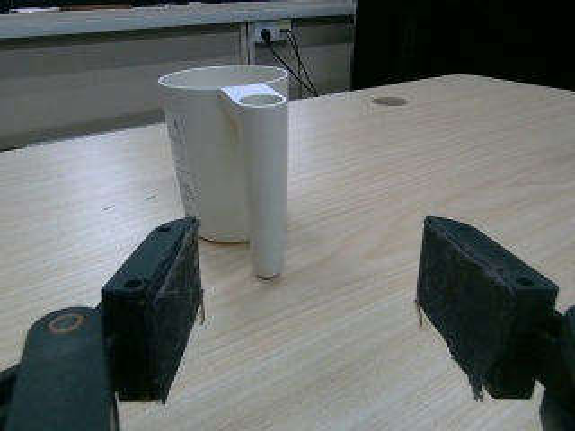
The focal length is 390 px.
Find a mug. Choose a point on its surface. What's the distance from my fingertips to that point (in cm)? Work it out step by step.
Where the fingertips would meet: pixel (313, 241), depth: about 11.4 cm
Mug: pixel (223, 101), depth: about 19.9 cm
Ahead = object depth - fingertip depth = 19.9 - 11.4 = 8.5 cm
Right of the fingertips: about -3.9 cm
Down from the fingertips: about -6.6 cm
Distance = sqrt(ahead^2 + right^2 + down^2) = sqrt(8.5^2 + (-3.9)^2 + (-6.6)^2) = 11.4 cm
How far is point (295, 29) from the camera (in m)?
1.700
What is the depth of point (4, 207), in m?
0.306
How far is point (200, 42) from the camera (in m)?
1.572
